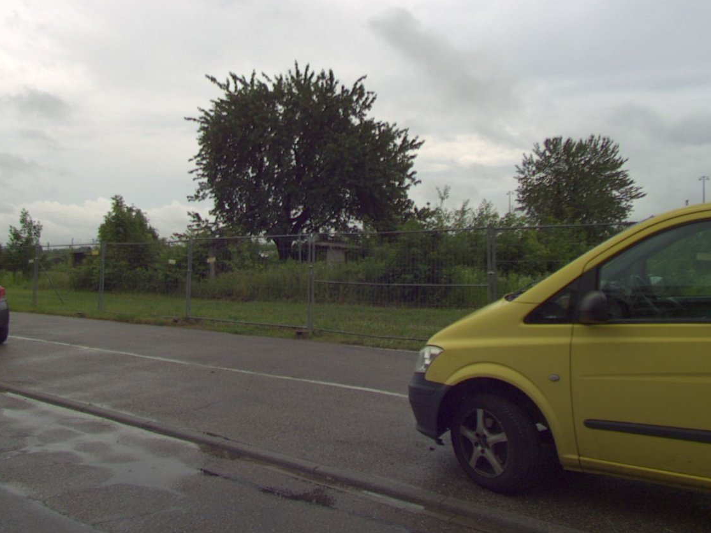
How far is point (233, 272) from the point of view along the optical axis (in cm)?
2444

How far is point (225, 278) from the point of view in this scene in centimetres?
2341

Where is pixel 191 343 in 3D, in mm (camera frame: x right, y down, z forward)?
(-2975, 1367, 11303)

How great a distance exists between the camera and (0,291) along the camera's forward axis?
1057 centimetres

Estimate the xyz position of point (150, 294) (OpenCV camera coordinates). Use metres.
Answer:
(-8.67, 1.18, 26.09)

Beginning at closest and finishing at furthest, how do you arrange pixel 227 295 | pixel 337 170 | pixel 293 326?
pixel 293 326, pixel 227 295, pixel 337 170

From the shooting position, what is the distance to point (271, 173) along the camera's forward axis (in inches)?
1209

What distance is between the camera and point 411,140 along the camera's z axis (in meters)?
32.8

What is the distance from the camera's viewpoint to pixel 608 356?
3.98 m

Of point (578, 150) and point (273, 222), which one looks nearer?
point (273, 222)

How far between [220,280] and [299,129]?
1047 cm

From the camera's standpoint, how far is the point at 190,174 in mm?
33090

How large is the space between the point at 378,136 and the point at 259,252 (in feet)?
36.4

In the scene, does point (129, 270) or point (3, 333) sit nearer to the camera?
point (3, 333)

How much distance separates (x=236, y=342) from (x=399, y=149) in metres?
23.2

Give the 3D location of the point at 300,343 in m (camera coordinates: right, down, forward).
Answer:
(-1.04, 1.37, 11.73)

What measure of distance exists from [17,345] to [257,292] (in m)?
12.0

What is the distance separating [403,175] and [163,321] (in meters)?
20.7

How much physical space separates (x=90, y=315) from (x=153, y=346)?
216 inches

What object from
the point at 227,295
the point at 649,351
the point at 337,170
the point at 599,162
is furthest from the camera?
the point at 599,162

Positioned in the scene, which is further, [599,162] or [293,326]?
[599,162]

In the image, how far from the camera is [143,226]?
95.4 ft

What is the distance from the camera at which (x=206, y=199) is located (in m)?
32.5
